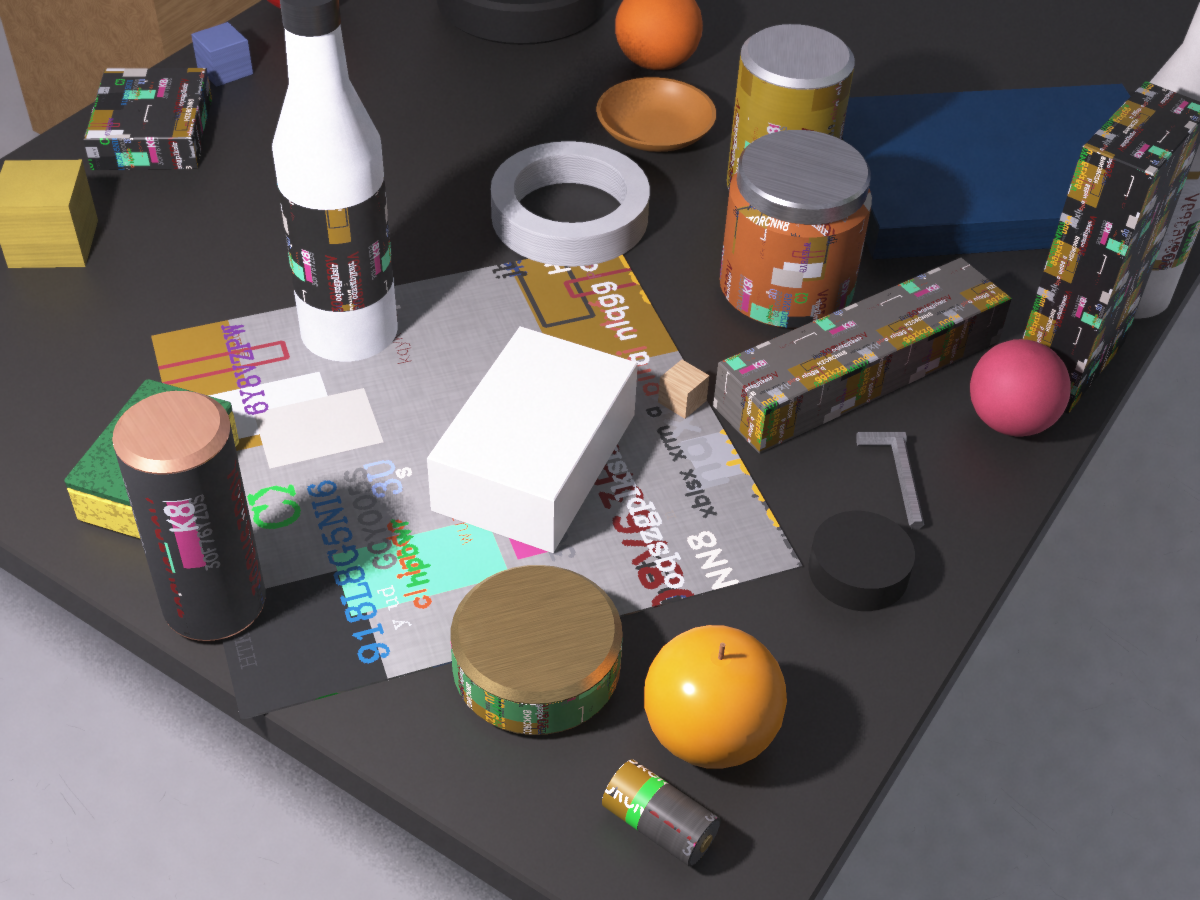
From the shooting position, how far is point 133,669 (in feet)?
5.18

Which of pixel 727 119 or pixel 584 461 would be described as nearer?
pixel 584 461

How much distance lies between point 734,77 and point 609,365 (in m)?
0.39

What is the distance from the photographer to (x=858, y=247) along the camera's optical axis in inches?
36.46

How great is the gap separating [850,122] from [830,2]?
21.4 centimetres

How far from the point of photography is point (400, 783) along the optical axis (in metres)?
0.72

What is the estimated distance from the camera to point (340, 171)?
823 millimetres

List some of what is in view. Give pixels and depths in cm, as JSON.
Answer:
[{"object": "box", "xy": [149, 119], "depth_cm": 104.8}, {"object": "hex key", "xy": [902, 470], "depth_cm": 86.4}]

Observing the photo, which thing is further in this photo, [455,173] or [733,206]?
[455,173]

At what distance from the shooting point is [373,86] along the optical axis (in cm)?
113.2

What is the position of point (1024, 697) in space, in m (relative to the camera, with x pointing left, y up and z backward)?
(-0.446, -0.260, -1.586)

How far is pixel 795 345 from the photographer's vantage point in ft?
2.92

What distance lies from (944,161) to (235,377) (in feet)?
1.64

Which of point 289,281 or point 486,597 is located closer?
point 486,597

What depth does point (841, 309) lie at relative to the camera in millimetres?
914

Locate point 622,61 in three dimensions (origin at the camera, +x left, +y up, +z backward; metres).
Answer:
(-0.017, 0.300, -1.165)

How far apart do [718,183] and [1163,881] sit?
845 millimetres

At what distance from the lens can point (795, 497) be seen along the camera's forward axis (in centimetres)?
85.7
